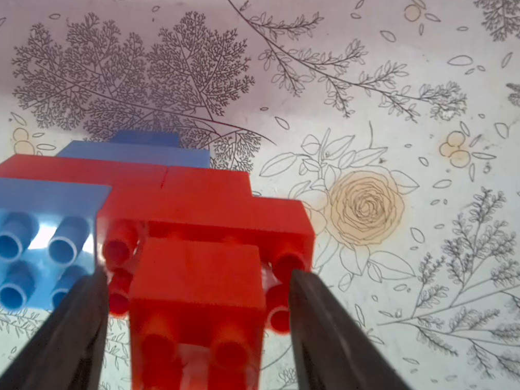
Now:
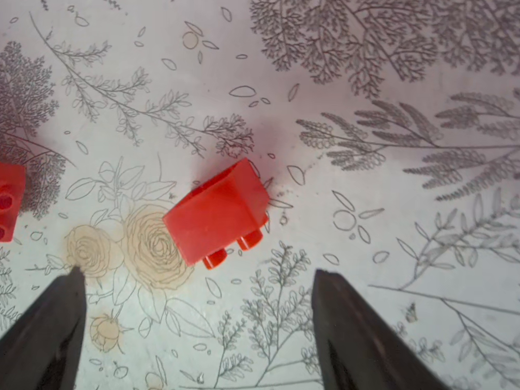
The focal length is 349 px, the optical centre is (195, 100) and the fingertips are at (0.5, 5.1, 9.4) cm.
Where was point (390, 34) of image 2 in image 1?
out of view
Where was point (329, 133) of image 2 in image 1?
out of view
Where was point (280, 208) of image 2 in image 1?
[485, 159]
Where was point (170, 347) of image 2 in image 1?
[371, 293]
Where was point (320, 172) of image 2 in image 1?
out of view
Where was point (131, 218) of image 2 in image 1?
[336, 186]
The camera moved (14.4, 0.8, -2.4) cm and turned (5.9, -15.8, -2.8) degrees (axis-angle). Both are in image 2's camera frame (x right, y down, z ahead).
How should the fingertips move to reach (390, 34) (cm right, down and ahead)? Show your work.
Same point in image 1: out of view, so can't triangulate
Estimated depth: about 12.8 cm
Right of the camera: about 7.2 cm
Down from the camera: about -2.2 cm
Offset = (right, down, depth) - fingertips = (7.2, -2.2, 12.8) - (0.5, 5.1, 9.4) = (6.7, -7.3, 3.4) cm
Is that point where the fingertips would close? no
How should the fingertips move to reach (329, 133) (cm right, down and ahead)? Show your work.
Same point in image 1: out of view, so can't triangulate
Estimated depth: about 13.7 cm
Right of the camera = (x - centre x) * depth / focal length = (329 - 195) * 13.7 / 349 = 5.3 cm
Down from the camera = (y - centre y) * depth / focal length = (133 - 100) * 13.7 / 349 = 1.3 cm
Offset = (right, down, depth) - fingertips = (5.3, 1.3, 13.7) - (0.5, 5.1, 9.4) = (4.8, -3.8, 4.3) cm
Is that point where the fingertips would close? no
